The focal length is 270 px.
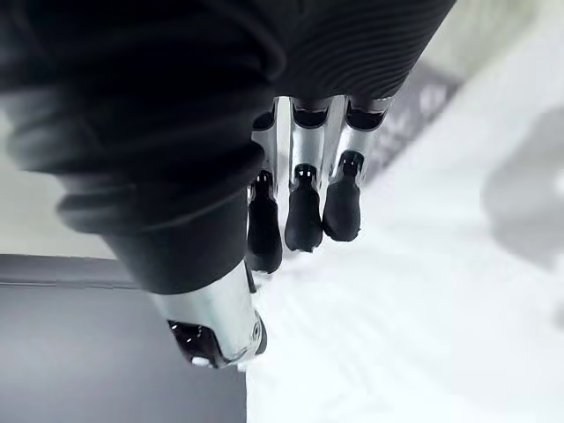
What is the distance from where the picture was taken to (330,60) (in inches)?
2.65

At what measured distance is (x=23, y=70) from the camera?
42mm

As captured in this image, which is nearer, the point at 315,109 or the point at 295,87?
the point at 295,87

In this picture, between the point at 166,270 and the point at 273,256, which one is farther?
the point at 273,256

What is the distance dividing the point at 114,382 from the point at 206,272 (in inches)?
46.58

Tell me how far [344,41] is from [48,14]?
0.187 feet

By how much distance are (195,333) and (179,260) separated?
0.030 metres

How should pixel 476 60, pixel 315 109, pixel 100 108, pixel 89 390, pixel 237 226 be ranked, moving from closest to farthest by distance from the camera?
pixel 100 108 < pixel 237 226 < pixel 315 109 < pixel 476 60 < pixel 89 390

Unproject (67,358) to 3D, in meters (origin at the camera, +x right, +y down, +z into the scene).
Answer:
(-0.738, 0.488, 0.941)

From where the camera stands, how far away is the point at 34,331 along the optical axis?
95.1 centimetres

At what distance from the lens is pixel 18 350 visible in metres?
0.910

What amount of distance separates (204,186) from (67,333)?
4.145 ft

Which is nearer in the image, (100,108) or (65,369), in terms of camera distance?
(100,108)

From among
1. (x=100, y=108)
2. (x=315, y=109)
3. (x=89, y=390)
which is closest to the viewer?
(x=100, y=108)

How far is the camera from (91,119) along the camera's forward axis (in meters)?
0.044

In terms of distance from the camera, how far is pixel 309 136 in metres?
0.128

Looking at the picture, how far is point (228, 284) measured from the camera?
7.4cm

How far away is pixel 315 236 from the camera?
0.133 metres

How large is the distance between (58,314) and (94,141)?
4.227 feet

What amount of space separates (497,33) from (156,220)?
11.57 inches

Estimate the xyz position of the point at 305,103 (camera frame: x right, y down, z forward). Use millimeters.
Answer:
(12, -47, 107)

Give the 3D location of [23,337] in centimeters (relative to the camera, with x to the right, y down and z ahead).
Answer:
(-89.4, 41.6, 93.2)

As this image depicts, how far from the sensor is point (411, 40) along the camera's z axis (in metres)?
0.068
